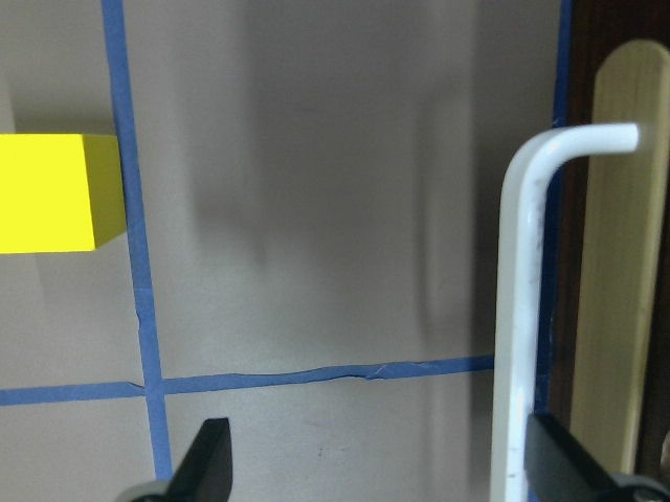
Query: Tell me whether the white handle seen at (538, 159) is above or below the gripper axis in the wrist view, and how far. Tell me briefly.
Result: It's 3.3 inches up.
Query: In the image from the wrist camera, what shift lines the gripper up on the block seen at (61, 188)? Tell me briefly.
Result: Move 5.2 inches left and 3.1 inches up.
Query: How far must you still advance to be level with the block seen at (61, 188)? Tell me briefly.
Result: 2.2 inches more.
